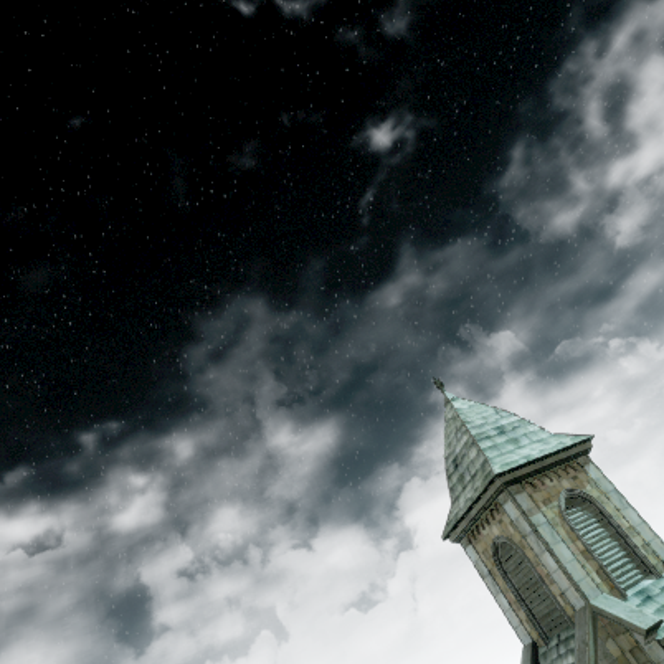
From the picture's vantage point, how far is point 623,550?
21.6 metres

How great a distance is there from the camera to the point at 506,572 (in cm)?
2340

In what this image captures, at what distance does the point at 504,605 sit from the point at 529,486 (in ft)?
17.7

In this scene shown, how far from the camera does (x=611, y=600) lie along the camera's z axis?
19.6m

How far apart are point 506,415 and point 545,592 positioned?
24.5ft

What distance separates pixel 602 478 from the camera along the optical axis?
77.8 ft

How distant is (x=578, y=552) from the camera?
2100cm

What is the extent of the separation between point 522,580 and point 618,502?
504cm

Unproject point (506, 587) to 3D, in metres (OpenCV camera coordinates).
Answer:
(7.15, 10.54, 23.44)

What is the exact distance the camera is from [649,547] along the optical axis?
21.9 m

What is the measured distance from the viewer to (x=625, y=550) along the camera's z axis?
851 inches

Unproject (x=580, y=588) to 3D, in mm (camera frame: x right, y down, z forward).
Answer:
(8662, 8983, 20017)

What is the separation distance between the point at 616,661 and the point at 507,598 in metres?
5.21

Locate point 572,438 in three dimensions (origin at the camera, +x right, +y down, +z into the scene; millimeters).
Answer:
(10560, 4704, 24553)

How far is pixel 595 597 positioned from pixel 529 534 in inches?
107

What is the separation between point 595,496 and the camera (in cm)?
2297

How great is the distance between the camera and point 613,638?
62.9 ft
